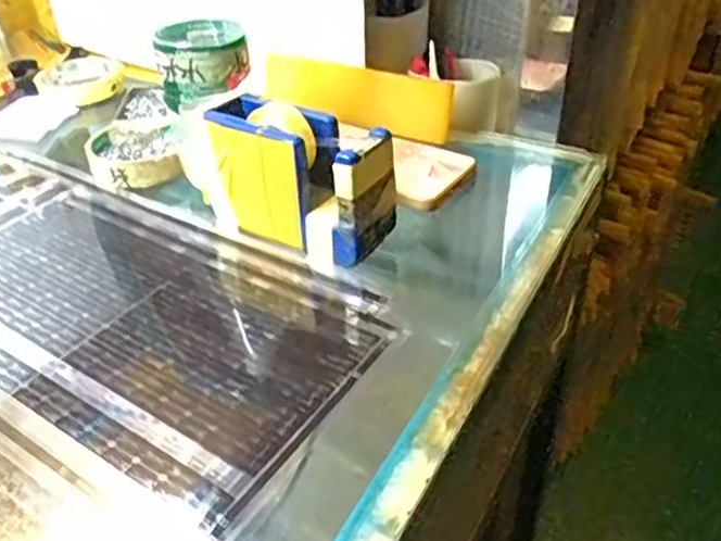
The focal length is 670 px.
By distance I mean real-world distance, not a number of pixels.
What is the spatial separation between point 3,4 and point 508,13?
57.0cm

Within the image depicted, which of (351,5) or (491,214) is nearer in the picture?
(351,5)

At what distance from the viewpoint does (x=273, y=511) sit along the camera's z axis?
0.289 metres

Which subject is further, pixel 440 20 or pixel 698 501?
pixel 698 501

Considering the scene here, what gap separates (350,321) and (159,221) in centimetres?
18.1

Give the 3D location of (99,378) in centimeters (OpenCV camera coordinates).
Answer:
(-13.8, 5.7, 35.3)

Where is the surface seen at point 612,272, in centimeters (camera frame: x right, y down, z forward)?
(39.2, 0.3, 105.2)

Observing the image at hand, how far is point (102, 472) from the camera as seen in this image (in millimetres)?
283

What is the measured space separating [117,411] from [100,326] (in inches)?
2.83

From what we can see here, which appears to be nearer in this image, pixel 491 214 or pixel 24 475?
pixel 24 475

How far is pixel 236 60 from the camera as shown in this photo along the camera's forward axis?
46.6cm

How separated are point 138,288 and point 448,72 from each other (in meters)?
0.365

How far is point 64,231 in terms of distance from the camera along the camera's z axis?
472 mm

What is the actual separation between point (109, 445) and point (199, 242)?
170 millimetres

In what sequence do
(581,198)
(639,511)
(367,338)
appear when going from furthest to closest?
(639,511), (581,198), (367,338)

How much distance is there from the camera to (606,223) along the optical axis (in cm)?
101.2

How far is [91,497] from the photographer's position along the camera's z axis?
276 millimetres

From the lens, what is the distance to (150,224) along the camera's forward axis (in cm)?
47.6

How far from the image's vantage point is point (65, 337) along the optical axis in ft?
1.256

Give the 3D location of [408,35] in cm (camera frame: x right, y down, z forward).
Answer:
(4.4, -21.7, 62.2)

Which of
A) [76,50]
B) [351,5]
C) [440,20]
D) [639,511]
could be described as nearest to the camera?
[351,5]

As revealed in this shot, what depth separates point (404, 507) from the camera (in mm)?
296

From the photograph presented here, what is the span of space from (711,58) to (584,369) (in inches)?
21.57
